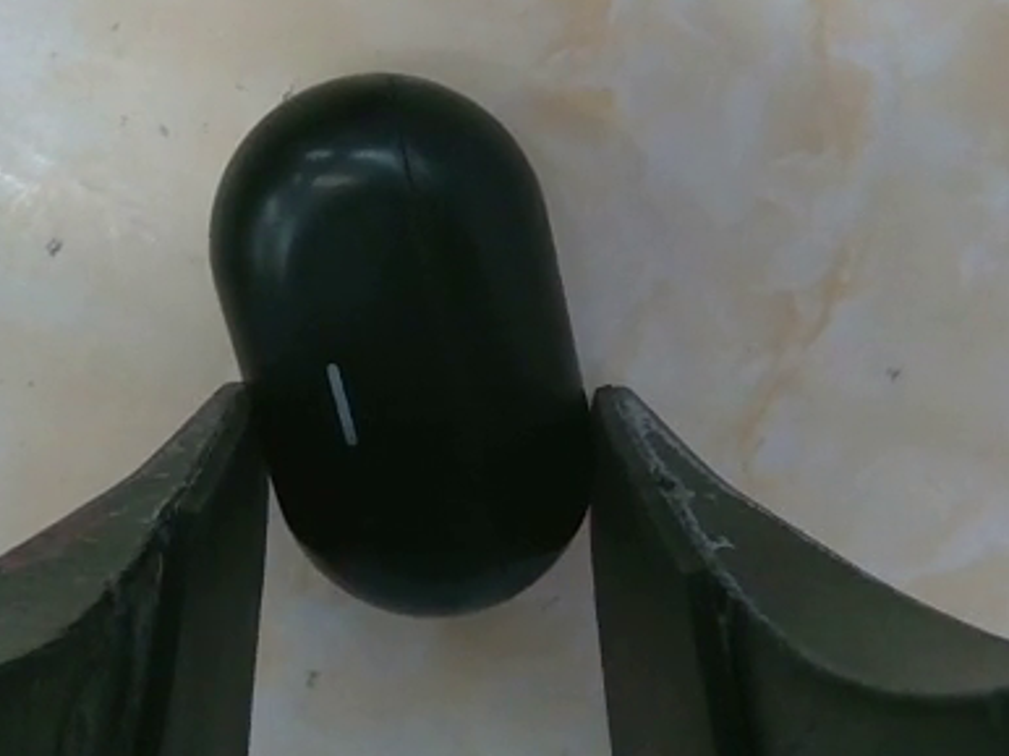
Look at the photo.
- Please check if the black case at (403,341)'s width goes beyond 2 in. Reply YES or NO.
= NO.
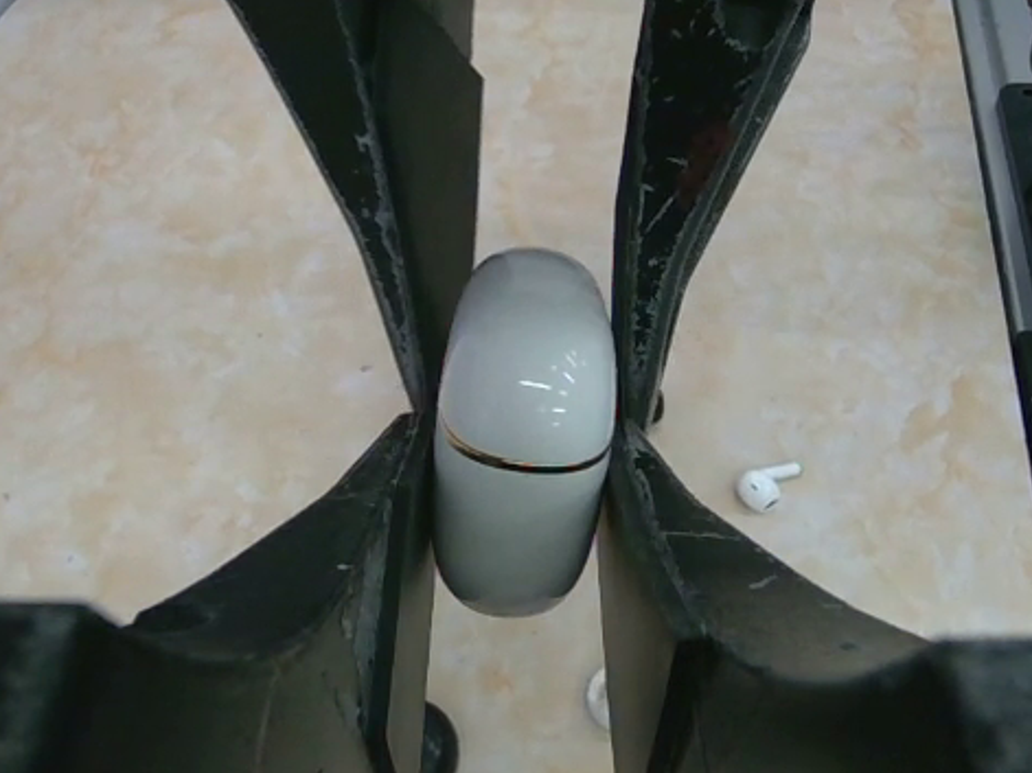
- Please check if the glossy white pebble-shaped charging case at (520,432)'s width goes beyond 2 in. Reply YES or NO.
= NO.
